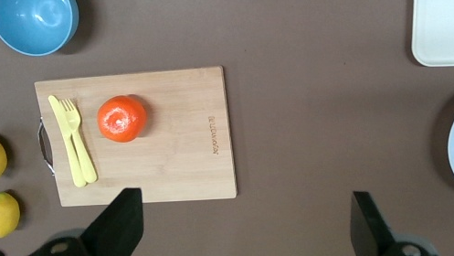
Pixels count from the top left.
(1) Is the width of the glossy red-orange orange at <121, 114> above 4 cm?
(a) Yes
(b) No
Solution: (a) Yes
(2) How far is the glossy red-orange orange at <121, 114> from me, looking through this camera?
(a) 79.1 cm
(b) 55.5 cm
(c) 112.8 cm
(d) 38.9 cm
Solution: (b) 55.5 cm
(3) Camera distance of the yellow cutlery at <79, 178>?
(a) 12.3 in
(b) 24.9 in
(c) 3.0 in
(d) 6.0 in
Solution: (b) 24.9 in
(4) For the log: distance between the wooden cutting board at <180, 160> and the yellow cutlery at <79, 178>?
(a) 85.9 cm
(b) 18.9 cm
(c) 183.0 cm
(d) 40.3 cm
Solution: (b) 18.9 cm
